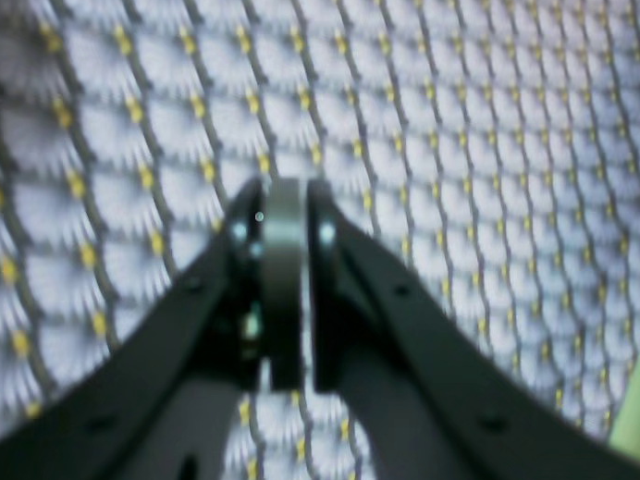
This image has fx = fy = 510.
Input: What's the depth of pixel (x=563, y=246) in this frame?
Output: 0.36 m
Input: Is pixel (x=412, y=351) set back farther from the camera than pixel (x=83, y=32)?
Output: no
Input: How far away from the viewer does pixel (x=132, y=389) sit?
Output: 0.06 m
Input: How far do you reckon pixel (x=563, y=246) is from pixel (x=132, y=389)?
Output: 0.36 m
